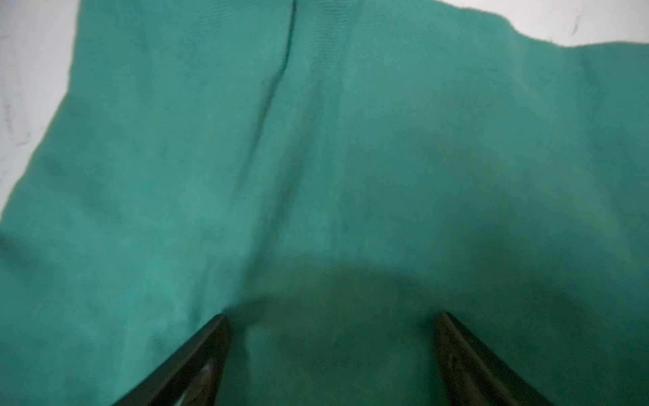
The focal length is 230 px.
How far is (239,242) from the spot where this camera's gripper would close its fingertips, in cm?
5.0

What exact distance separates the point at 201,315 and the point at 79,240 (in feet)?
0.20

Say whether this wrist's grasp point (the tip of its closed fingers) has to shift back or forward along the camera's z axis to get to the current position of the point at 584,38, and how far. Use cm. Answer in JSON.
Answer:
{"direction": "forward", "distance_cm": 4.8}

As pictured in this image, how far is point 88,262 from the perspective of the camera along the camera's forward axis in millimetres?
97

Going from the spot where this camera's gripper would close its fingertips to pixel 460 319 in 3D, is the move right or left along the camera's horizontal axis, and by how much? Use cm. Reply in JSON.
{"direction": "right", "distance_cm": 5.8}

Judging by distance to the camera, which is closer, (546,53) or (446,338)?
(446,338)

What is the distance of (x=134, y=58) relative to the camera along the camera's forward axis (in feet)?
0.36

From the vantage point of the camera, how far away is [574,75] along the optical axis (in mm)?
110

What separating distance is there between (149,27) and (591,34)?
0.25m

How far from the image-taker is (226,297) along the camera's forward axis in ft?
0.31

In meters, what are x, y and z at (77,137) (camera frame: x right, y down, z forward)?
(-0.117, -0.026, 0.105)

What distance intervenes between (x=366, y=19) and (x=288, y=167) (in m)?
0.07

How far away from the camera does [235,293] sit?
0.09 meters

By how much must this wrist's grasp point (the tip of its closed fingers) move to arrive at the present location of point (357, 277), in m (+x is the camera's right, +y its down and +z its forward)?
(0.013, -0.018, 0.004)

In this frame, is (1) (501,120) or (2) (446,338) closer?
(2) (446,338)

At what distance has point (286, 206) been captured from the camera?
10.0 cm

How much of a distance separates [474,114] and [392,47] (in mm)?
49

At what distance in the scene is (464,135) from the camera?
106 millimetres

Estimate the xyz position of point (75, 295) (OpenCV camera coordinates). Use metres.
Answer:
(-0.106, 0.038, 0.094)

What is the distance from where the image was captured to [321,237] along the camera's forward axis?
10.0cm

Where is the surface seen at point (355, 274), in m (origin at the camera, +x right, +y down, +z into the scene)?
(0.011, 0.031, 0.098)

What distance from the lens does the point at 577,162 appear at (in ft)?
0.34

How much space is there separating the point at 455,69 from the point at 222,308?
0.479 ft

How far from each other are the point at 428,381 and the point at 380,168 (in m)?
0.09
